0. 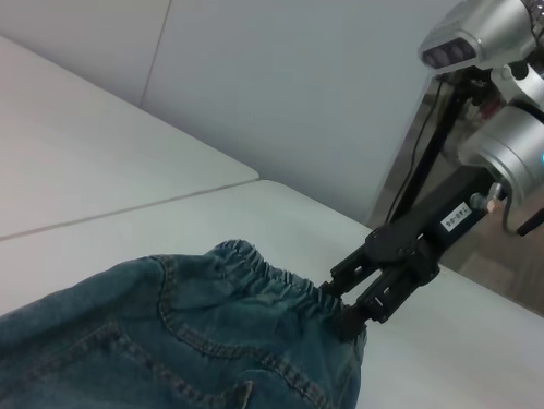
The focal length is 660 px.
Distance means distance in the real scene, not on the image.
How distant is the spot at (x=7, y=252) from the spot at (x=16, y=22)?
0.680 metres
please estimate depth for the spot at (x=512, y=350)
0.630 metres
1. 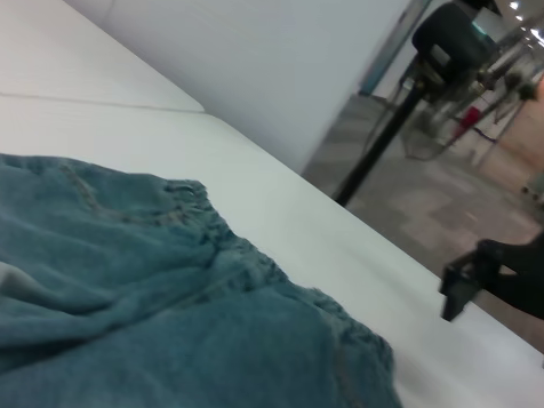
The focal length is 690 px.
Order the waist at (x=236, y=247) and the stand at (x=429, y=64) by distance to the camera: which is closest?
The waist
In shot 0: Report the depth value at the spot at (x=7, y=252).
0.474 metres
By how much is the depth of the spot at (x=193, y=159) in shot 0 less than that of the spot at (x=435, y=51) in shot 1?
0.767 metres
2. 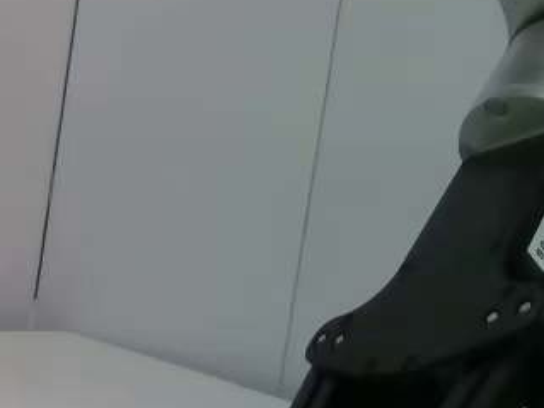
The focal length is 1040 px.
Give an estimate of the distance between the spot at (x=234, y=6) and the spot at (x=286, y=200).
0.238 metres
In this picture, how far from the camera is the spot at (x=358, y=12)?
1.106 metres
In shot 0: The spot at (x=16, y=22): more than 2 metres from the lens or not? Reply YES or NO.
NO
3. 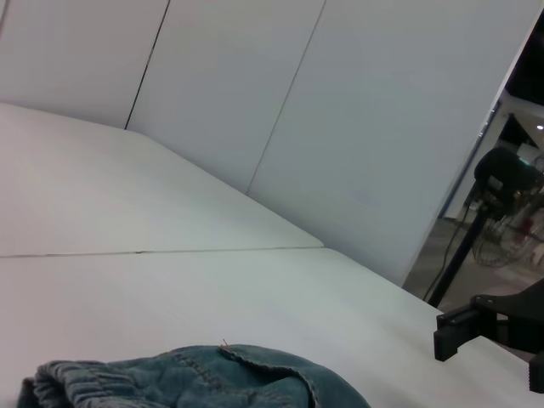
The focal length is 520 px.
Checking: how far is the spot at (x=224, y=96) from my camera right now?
1.143 metres
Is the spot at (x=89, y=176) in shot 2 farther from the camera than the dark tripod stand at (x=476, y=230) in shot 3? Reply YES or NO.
NO
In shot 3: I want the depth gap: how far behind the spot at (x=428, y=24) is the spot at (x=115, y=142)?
0.164 metres
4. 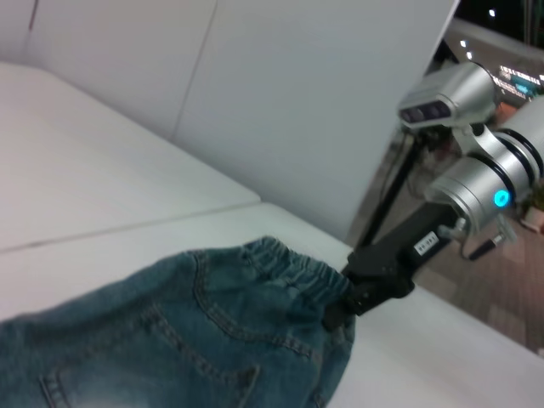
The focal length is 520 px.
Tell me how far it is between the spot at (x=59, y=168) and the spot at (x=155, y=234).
0.167 metres
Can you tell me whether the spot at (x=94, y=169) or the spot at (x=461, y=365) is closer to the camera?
The spot at (x=461, y=365)
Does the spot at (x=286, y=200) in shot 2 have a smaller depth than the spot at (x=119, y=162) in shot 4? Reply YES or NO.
NO
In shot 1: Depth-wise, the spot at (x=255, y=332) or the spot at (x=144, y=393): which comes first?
The spot at (x=144, y=393)
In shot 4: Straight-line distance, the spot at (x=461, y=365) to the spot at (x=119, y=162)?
0.521 metres
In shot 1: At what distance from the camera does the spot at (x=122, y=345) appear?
0.343 metres
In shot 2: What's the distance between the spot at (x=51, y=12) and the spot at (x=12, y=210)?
0.243 metres
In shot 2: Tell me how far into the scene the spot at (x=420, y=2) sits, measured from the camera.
1.059 metres
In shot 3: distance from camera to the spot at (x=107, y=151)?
0.971 metres
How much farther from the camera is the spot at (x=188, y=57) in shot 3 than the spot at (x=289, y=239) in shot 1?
0.522 metres
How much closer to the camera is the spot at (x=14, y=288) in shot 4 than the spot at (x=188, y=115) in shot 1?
0.472 metres
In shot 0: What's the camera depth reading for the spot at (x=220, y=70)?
0.903 metres
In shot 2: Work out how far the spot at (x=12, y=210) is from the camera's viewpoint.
1.308 metres
